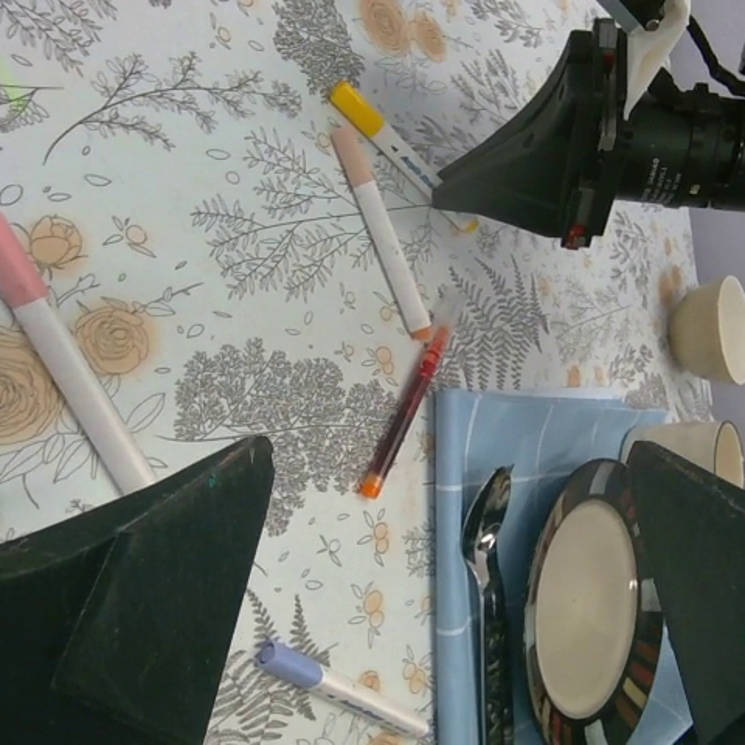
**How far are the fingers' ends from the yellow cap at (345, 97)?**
9.8 inches.

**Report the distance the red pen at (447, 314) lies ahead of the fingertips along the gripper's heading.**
7.5 inches.

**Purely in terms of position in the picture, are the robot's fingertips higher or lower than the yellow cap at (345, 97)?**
Lower.

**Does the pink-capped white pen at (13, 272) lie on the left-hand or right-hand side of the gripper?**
Left.

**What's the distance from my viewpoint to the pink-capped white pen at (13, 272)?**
7.9 inches.

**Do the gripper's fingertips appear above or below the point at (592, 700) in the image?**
Above.

